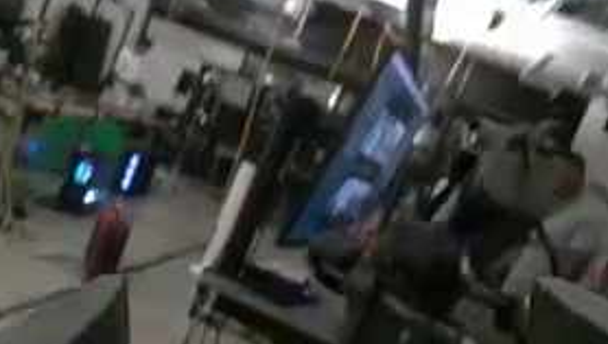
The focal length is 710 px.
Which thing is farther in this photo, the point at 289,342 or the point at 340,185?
the point at 340,185

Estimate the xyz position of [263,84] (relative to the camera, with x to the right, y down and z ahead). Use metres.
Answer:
(-0.308, -0.632, 5.177)

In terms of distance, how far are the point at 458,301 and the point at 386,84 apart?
963 millimetres

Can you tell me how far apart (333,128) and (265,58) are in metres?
3.799

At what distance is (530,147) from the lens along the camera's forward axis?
540 millimetres

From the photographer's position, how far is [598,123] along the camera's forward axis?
4.816 metres

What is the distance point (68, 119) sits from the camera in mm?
5079

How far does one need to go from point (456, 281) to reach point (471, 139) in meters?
0.129

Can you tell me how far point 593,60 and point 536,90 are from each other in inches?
22.47

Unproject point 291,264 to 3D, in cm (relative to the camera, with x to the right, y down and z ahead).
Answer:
(-2.9, 19.1, 146.7)

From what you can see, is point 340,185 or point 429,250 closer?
point 429,250

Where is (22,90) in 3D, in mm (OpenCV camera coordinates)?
(-1992, -572, 4874)

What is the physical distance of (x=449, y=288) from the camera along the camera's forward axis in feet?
1.802

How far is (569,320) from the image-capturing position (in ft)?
0.314

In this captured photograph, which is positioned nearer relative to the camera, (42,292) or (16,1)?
(42,292)

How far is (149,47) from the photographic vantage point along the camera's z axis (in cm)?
525.4

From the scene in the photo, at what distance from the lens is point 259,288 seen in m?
1.405

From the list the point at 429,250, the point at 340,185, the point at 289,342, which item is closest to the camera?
the point at 429,250

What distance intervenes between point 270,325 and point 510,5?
10.264ft

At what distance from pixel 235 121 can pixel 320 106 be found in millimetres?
3801

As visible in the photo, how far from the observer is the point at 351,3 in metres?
5.001

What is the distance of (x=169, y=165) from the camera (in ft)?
17.575

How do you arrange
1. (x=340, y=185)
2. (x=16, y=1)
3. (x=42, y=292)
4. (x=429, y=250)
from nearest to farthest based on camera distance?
(x=429, y=250) < (x=340, y=185) < (x=42, y=292) < (x=16, y=1)
